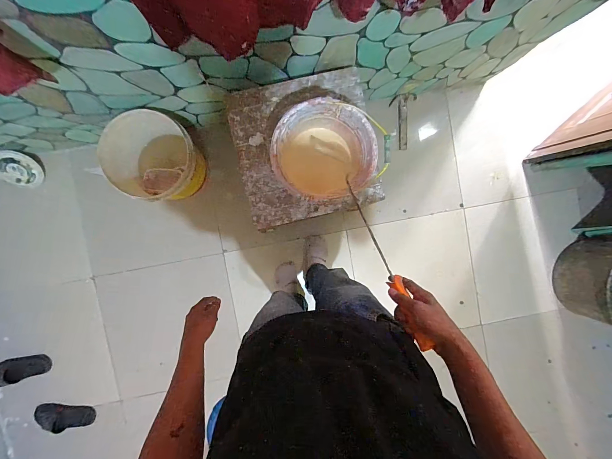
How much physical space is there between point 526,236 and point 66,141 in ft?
7.22

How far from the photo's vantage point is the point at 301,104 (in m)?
0.77

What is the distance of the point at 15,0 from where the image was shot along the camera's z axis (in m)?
0.54

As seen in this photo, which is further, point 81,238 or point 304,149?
point 81,238

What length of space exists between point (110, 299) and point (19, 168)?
69.4 centimetres

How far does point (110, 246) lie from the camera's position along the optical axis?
4.624 feet

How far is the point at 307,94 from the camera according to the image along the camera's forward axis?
3.137 feet

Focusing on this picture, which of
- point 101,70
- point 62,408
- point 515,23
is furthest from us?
point 62,408

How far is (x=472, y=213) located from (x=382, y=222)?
441mm

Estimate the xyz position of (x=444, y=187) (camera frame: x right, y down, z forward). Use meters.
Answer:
(0.687, -0.207, 1.473)

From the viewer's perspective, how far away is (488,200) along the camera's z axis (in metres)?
1.46

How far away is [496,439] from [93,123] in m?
1.44

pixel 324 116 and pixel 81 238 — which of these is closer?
pixel 324 116

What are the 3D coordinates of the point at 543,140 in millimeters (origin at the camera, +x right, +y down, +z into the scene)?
(1140, -428, 1430)

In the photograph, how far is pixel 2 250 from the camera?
139.0cm

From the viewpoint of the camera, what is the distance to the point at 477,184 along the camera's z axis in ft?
4.78

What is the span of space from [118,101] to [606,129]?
1.74 m

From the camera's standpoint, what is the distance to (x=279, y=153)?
0.81 metres

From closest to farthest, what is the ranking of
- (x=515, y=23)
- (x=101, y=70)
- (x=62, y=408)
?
(x=101, y=70)
(x=515, y=23)
(x=62, y=408)

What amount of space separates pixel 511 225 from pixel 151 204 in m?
1.78

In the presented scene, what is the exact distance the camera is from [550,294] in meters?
1.54

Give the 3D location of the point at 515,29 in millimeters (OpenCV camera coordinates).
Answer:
(660, -632, 938)

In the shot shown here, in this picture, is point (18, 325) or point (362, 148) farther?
point (18, 325)
